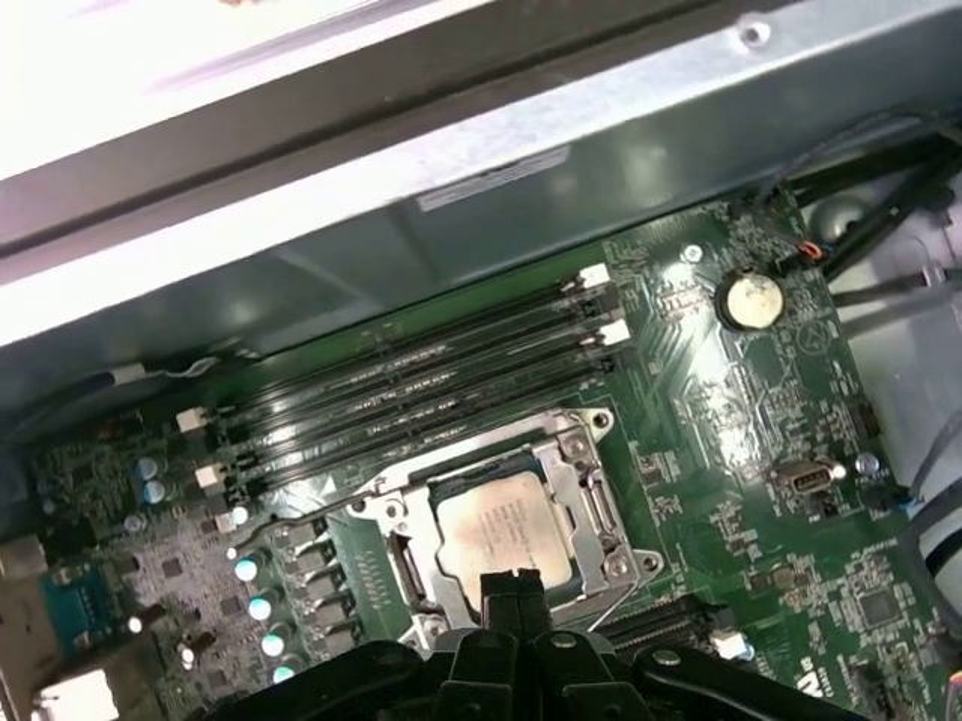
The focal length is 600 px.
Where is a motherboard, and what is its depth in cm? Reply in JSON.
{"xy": [633, 416], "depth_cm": 21.9}
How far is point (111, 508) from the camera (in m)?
0.221
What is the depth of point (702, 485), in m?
0.219
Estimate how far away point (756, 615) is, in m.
0.219
